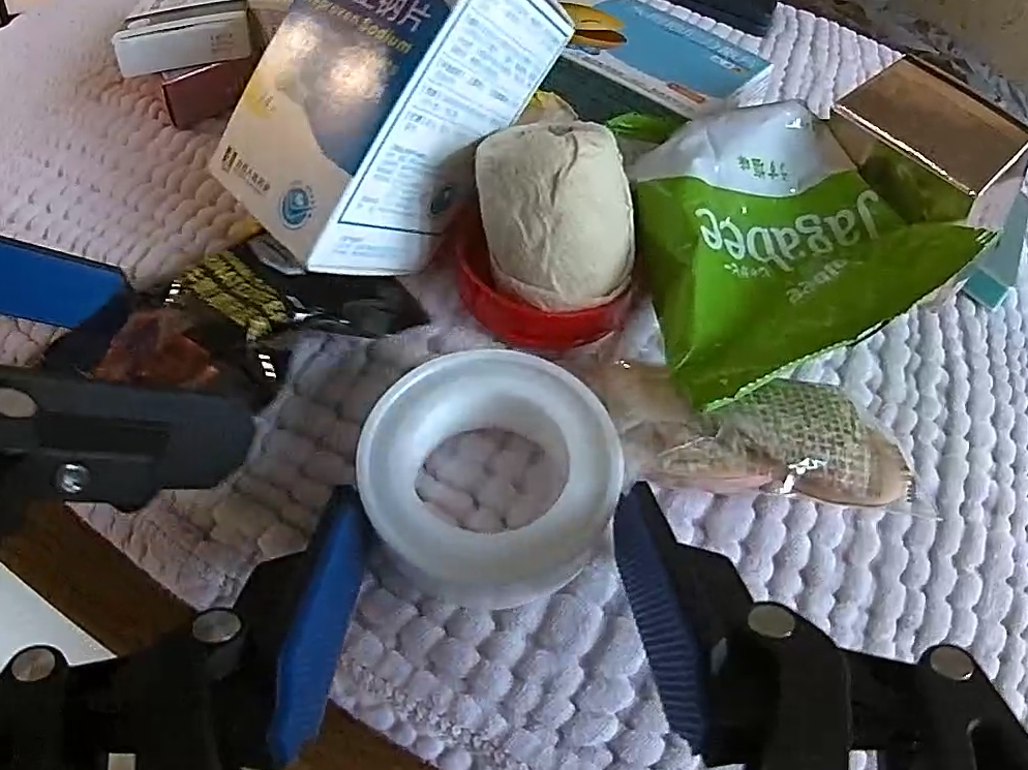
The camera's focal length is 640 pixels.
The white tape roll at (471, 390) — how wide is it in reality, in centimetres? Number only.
4.9
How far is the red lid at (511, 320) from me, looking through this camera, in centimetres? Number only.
14.5
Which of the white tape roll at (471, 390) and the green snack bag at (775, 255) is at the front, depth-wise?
white tape roll
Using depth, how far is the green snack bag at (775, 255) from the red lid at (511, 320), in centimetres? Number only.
7.0
